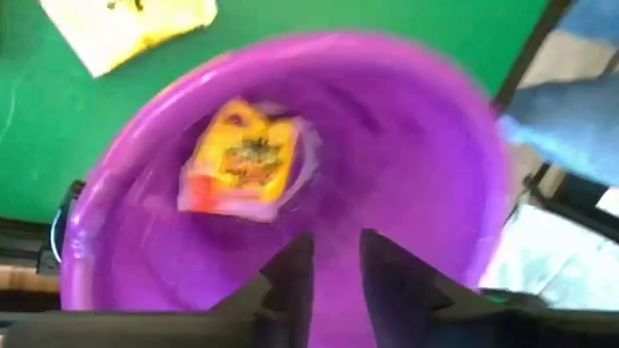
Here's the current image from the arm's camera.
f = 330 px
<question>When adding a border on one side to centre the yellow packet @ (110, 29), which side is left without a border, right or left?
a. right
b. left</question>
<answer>a</answer>
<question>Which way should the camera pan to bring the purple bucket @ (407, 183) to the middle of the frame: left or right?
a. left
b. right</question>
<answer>b</answer>
